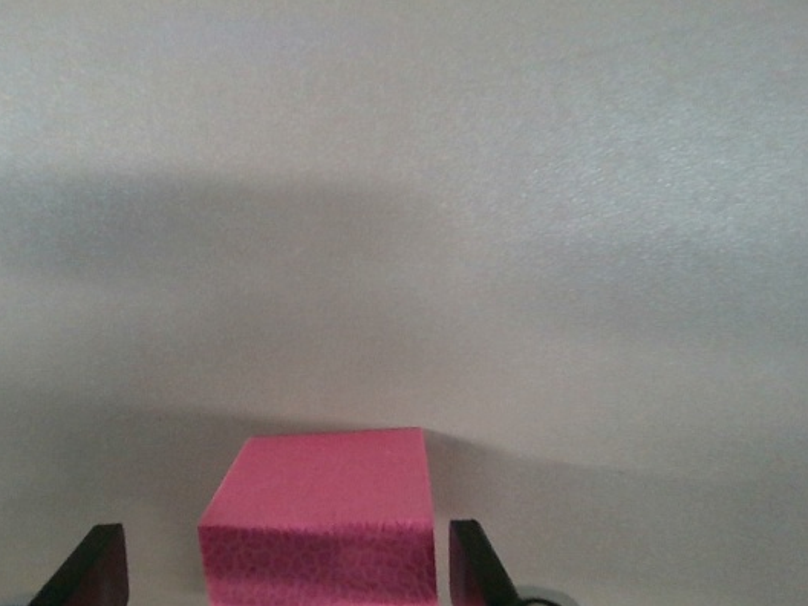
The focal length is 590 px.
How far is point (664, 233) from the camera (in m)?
0.176
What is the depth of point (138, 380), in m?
0.204
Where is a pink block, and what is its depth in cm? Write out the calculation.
Location: (316, 528)
Endpoints: (206, 568), (433, 554)
Apparent span = √((433 - 206)² + (568 - 554)²) = 227 px
True span ≈ 5.7 cm
Distance = focal length · true span / apparent span = 590 · 5.7 / 227 = 14.8 cm
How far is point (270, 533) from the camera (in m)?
0.145
